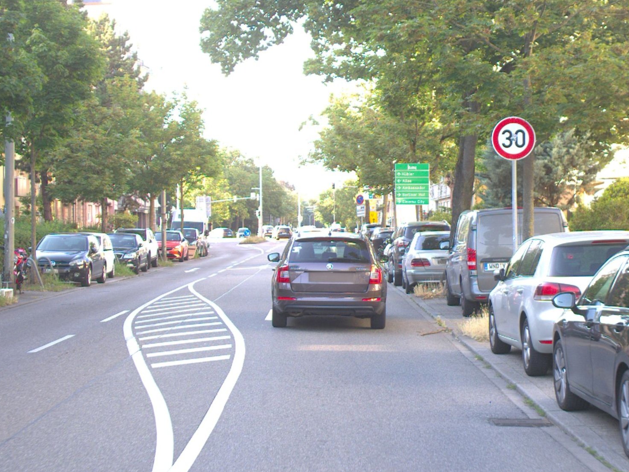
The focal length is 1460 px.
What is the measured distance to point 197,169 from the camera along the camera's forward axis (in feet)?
203

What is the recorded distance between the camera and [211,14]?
101 ft

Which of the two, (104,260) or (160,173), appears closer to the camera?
(104,260)

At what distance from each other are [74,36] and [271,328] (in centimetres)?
1776

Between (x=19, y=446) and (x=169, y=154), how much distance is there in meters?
50.7

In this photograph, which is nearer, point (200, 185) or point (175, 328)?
point (175, 328)

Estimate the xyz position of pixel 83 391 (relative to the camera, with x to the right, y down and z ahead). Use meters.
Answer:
(-2.10, 1.41, 13.36)

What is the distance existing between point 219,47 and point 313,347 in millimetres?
12968

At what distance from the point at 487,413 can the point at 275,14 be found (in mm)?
17796

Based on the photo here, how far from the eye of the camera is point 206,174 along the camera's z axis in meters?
74.7

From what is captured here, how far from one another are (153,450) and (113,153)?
4112 centimetres

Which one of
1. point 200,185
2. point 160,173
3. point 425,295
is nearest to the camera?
point 425,295

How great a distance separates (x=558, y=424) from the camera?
1221 cm

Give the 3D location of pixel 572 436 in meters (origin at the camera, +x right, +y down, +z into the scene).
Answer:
(2.03, 1.57, 11.45)

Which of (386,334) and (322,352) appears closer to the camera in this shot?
(322,352)

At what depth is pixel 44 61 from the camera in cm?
3081

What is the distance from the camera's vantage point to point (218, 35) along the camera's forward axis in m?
30.4

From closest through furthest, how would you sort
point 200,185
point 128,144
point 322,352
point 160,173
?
point 322,352, point 128,144, point 160,173, point 200,185

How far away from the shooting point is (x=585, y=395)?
12.1m

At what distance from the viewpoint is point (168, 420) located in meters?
11.7

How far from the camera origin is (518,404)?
43.8 ft

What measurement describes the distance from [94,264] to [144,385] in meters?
26.4

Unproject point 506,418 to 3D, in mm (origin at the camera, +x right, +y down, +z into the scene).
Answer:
(1639, 1544, 12414)
